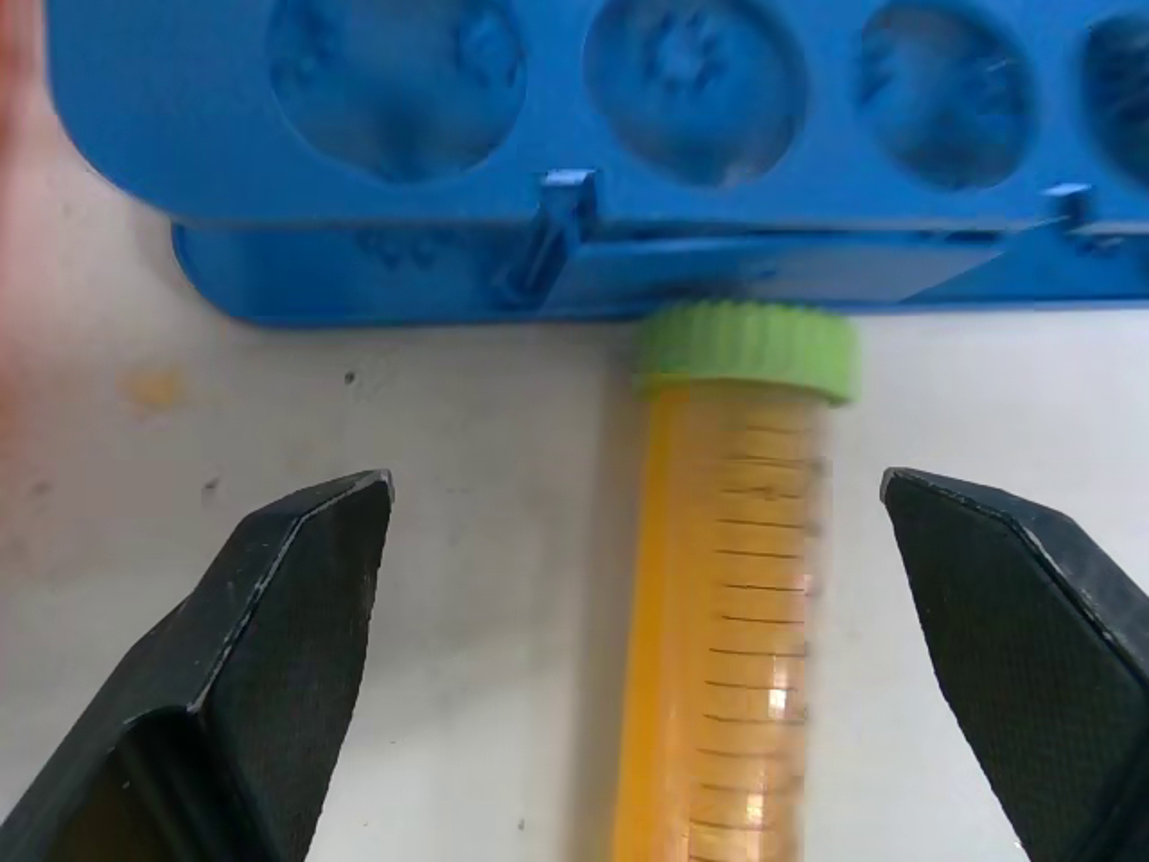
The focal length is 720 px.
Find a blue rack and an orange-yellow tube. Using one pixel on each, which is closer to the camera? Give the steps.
Blue rack: at (361, 200), depth ≈ 7.9 cm
Orange-yellow tube: at (719, 613), depth ≈ 11.7 cm
Depths: 7.9 < 11.7
Closer to the camera: blue rack
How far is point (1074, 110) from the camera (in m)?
0.106
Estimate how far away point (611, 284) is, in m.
0.114
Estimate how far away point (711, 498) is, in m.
0.119
